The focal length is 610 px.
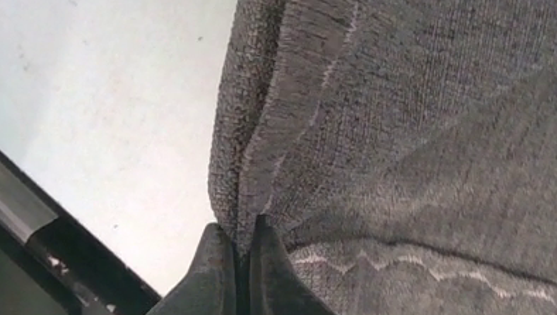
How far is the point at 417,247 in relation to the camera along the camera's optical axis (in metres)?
0.206

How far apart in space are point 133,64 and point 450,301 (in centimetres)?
14.6

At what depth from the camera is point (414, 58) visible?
180 mm

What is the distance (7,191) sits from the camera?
0.284 meters

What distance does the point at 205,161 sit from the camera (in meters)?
0.241

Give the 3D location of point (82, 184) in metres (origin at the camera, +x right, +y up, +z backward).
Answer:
(-0.087, -0.012, -0.266)

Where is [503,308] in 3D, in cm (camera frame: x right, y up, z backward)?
(7.5, -5.0, -20.5)

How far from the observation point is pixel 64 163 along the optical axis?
0.266 metres

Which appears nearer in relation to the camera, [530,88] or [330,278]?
[530,88]

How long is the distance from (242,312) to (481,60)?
0.120 m

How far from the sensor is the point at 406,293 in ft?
0.689

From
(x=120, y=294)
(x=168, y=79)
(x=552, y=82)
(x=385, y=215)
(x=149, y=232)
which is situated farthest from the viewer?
(x=120, y=294)

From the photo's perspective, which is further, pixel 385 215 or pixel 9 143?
pixel 9 143

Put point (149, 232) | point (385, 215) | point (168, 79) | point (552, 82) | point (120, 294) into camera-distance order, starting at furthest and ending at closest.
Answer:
point (120, 294) > point (149, 232) > point (168, 79) > point (385, 215) > point (552, 82)

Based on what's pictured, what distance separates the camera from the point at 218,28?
221 mm

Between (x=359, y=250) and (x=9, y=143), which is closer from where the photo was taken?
(x=359, y=250)

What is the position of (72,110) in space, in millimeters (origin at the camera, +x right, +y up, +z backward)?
(-88, 20, -255)

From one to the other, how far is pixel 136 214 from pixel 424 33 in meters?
0.145

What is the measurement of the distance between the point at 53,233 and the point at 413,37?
195 millimetres

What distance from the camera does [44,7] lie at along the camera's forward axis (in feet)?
0.801

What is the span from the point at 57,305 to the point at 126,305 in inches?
1.28

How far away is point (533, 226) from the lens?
19.5 centimetres

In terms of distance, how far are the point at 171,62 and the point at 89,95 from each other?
43 millimetres
